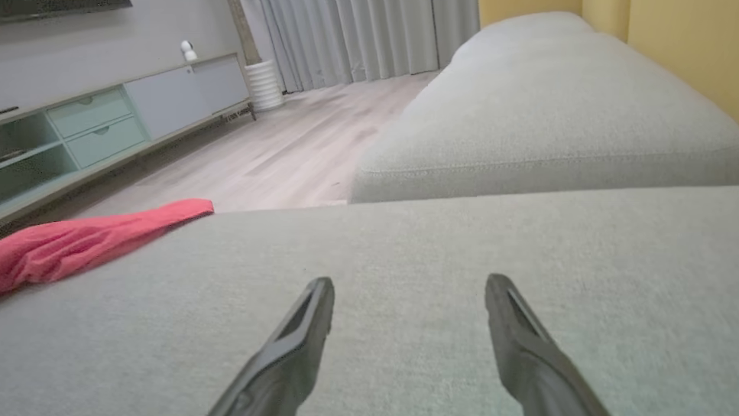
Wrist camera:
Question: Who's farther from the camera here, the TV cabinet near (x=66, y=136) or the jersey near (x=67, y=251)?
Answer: The TV cabinet

